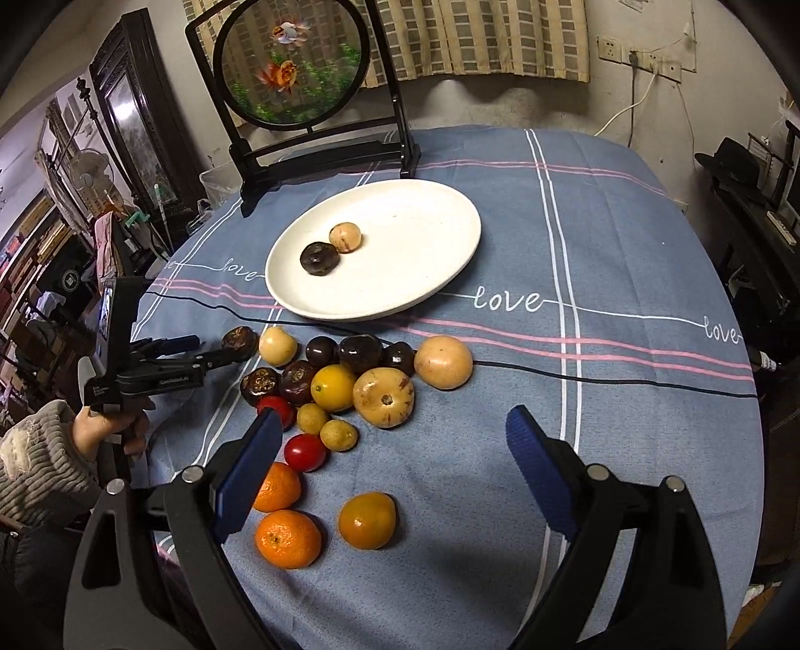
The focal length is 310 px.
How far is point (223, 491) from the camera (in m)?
0.064
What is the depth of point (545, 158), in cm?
40.9
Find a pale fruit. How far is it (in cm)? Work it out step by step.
Pixel: (345, 237)
Edges: (332, 244), (360, 230)
Apparent size = sqrt((360 - 332)^2 + (244 - 230)^2) = 31 px
Physical size ≈ 3.7 cm
Depth = focal length * physical size / apparent size = 310 * 3.7 / 31 = 37.0 cm
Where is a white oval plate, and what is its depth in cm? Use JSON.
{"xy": [380, 310], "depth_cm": 26.2}
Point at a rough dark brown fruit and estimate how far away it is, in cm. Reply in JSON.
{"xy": [239, 342], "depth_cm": 30.2}
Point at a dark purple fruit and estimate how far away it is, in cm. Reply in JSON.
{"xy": [320, 258], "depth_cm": 33.9}
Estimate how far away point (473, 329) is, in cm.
26.6
